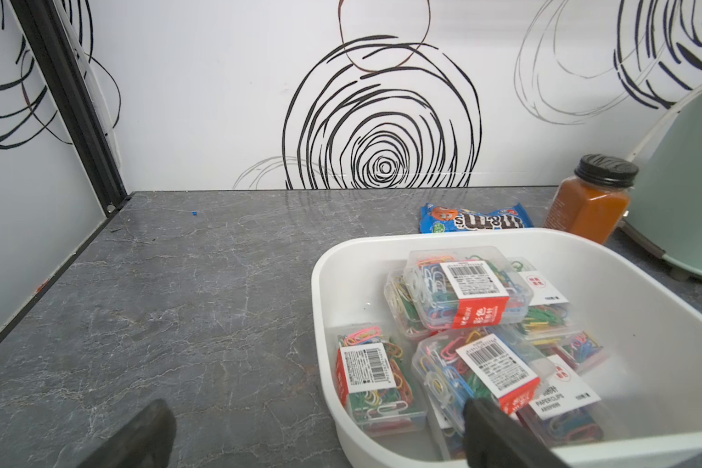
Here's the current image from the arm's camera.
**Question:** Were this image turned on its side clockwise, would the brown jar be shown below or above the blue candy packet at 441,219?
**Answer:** below

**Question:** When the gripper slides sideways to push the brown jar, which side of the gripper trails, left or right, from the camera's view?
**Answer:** left

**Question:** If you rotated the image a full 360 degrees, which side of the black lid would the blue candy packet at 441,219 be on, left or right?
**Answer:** left

